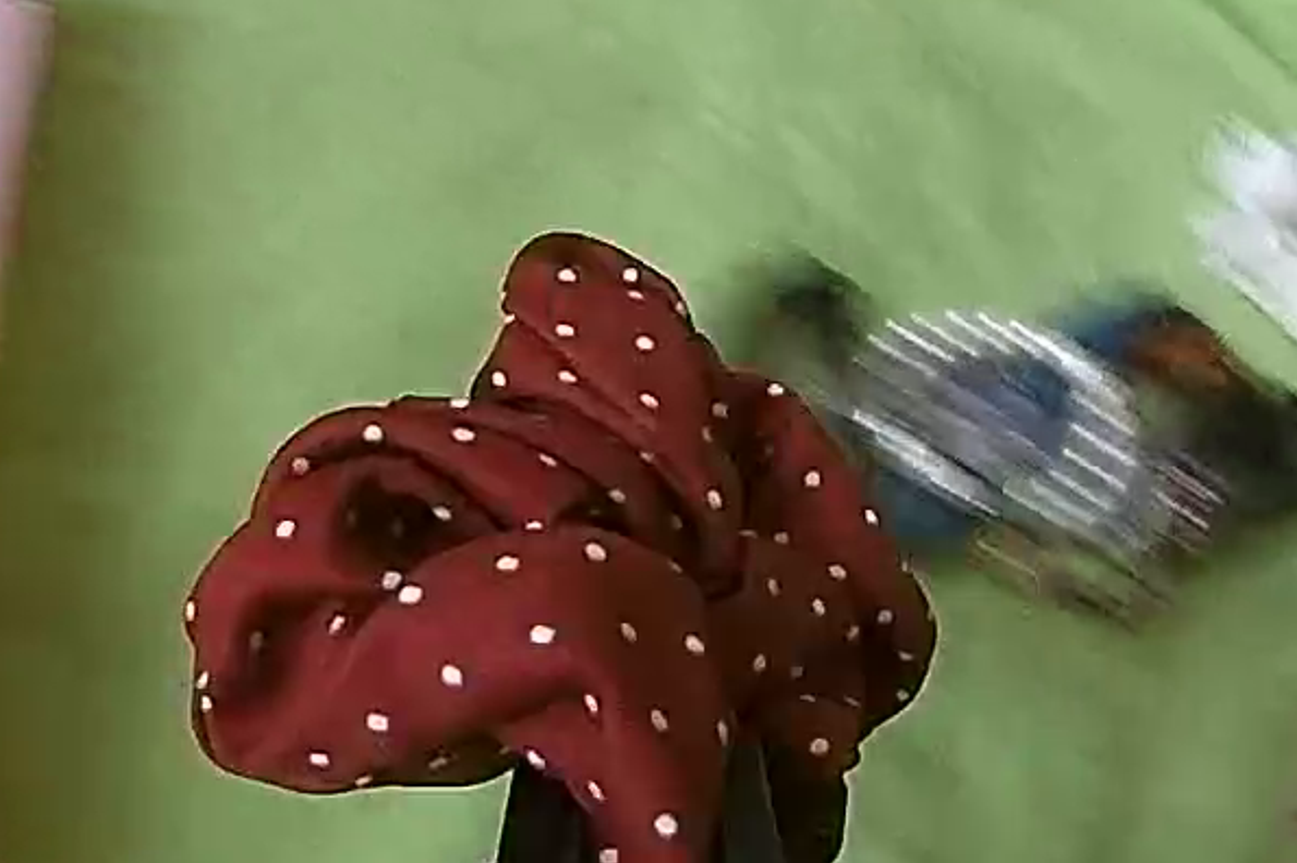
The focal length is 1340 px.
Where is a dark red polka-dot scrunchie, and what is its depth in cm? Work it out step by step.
Pixel: (609, 565)
Endpoints: (325, 417), (721, 772)
Size in pixels = sqrt((721 - 325)^2 + (772 - 417)^2) = 532 px
Actual size ≈ 4.5 cm
Distance = focal length * actual size / size in pixels = 1340 * 4.5 / 532 = 11.3 cm
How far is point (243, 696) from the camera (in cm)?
10.9
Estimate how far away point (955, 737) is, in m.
0.27
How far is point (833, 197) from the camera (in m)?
0.35
